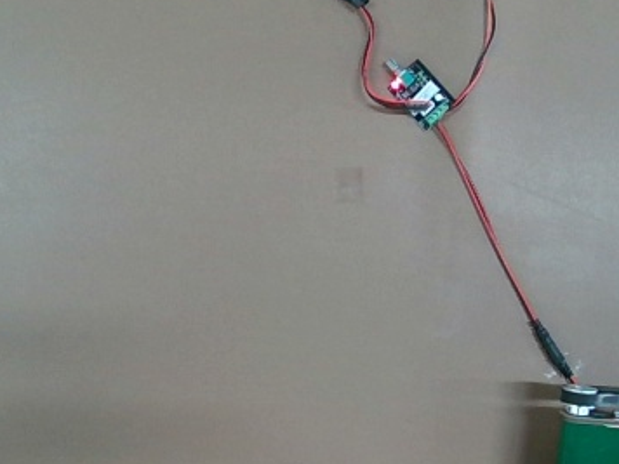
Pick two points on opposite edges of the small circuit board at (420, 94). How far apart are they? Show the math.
True size ≈ 6.6 cm
Edges: (389, 60), (442, 118)
Size in the image = √((442 - 389)² + (118 - 60)²) = 79 px
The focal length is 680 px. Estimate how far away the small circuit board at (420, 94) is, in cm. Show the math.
Distance from the camera = focal length × true size / size in the image = 680 × 6.6 / 79 = 56.8 cm
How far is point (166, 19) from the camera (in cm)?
55.8
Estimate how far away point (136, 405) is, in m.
0.593
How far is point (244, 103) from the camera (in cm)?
56.7
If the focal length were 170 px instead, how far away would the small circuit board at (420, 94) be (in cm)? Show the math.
Distance from the camera = focal length × true size / size in the image = 170 × 6.6 / 79 = 14.2 cm
